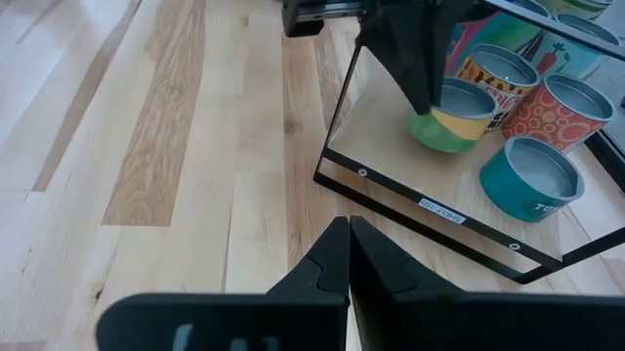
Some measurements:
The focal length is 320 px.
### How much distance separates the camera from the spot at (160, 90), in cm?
32.8cm

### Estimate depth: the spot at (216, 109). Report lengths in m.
0.328m

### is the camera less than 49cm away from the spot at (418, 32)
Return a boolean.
true

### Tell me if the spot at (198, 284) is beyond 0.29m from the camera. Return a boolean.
false

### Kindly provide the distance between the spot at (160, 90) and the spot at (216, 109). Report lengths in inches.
2.4in

